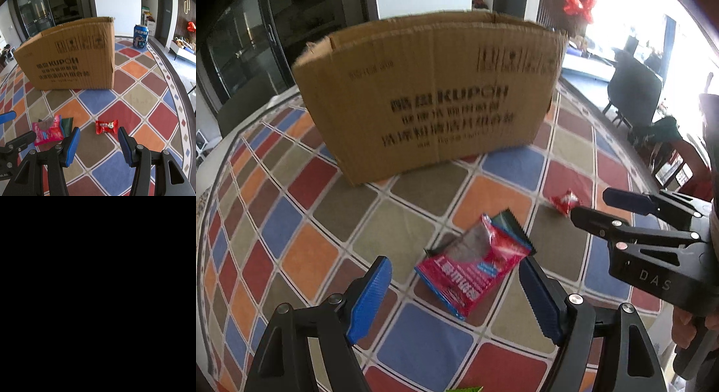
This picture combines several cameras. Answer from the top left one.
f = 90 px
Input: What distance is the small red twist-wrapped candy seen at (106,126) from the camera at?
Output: 0.155 meters
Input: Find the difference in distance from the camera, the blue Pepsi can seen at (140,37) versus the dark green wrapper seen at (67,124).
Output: 0.108 meters
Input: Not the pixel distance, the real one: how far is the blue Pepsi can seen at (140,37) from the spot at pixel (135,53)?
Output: 0.078 meters
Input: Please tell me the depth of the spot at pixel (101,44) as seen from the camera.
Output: 0.123 meters
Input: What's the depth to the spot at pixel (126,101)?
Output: 0.197 meters
